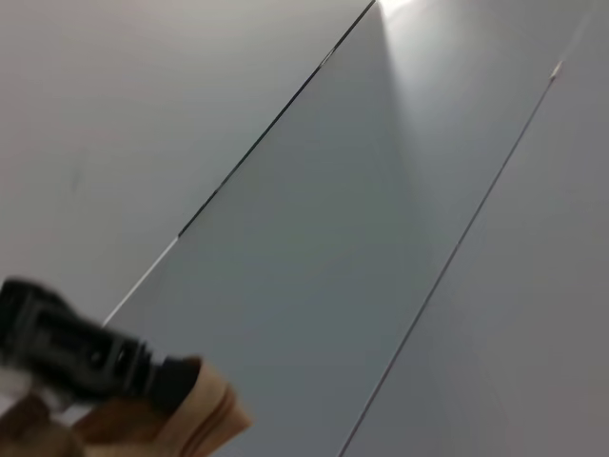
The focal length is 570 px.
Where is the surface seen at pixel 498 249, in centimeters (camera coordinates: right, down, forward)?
(18.4, 2.0, 57.0)

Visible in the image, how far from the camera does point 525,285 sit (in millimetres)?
540

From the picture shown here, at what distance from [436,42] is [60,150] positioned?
47.5cm

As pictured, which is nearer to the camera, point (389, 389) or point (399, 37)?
point (389, 389)

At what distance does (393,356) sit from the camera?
54.1cm

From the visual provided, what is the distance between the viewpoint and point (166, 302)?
64.4 centimetres

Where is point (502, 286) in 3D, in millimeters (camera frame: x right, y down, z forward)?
(181, 53, 546)

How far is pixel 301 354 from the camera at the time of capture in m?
0.565

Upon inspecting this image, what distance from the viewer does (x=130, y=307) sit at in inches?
25.81

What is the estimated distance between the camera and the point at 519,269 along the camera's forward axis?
551mm

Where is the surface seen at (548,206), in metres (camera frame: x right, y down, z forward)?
(0.238, -0.024, 0.581)

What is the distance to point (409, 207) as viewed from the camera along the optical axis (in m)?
0.631

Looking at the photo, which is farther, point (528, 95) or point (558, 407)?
point (528, 95)

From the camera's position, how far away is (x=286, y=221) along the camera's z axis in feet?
2.176

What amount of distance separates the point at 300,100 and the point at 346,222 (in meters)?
0.208

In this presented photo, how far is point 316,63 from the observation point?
2.538 ft

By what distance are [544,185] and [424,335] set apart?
0.205 metres

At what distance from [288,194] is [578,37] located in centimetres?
39.4

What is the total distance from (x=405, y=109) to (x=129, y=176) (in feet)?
1.102

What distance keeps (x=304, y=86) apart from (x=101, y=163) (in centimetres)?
28.5
